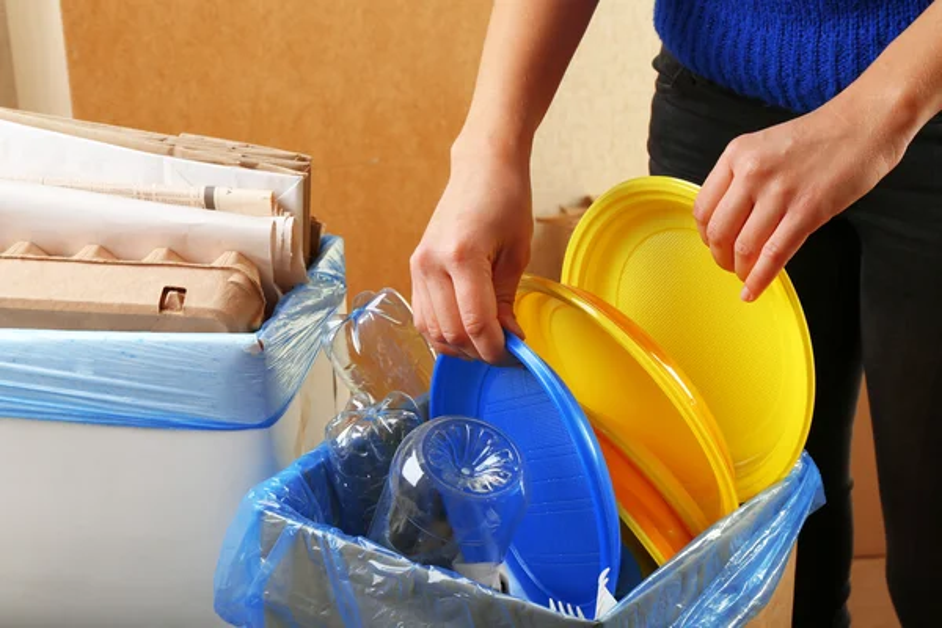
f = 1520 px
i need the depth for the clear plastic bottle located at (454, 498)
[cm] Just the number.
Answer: 84.8
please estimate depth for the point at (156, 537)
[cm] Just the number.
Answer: 96.8
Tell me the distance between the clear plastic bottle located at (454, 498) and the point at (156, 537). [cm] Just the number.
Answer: 22.9
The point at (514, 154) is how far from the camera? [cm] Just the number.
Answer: 90.8
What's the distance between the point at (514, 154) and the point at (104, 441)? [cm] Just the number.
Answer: 31.0
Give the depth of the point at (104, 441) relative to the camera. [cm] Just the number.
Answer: 94.7
